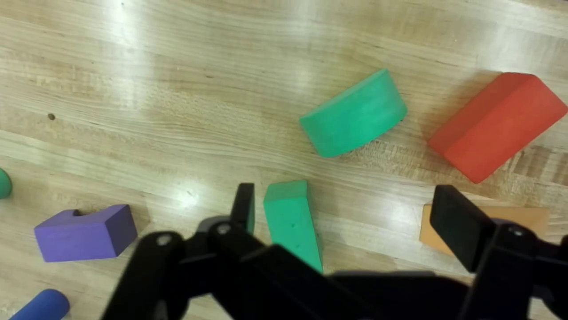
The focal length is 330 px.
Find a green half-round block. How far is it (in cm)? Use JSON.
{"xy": [354, 115], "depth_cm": 23.1}
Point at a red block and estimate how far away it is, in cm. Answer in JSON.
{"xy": [501, 126], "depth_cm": 22.4}
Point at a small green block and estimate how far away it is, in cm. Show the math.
Pixel: (291, 224)
Edges: (270, 233), (313, 224)
Size in pixels = sqrt((313 - 270)**2 + (233 - 224)**2) = 44 px
True size ~ 3.7 cm
Depth = focal length * true size / size in pixels = 330 * 3.7 / 44 = 27.8 cm
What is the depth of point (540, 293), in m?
0.114
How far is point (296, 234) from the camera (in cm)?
27.0
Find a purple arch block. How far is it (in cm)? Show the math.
Pixel: (84, 235)
Edges: (83, 215), (88, 260)
Size in pixels = sqrt((88 - 83)**2 + (260 - 215)**2) = 45 px
True size ~ 4.1 cm
Depth = focal length * true size / size in pixels = 330 * 4.1 / 45 = 30.1 cm
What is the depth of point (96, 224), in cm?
28.7
